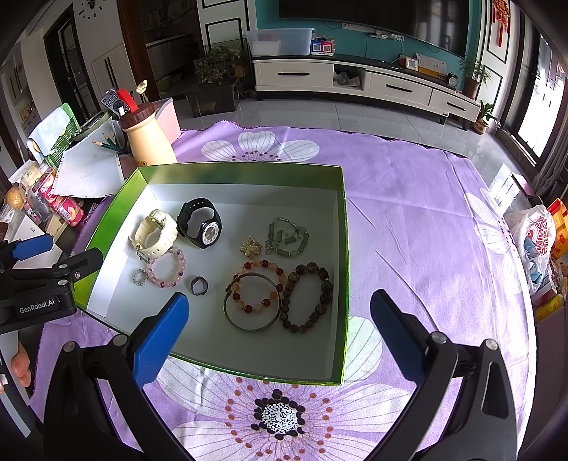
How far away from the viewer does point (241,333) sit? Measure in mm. 194mm.
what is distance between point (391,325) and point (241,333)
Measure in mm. 155mm.
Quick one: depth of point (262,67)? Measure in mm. 1303mm.
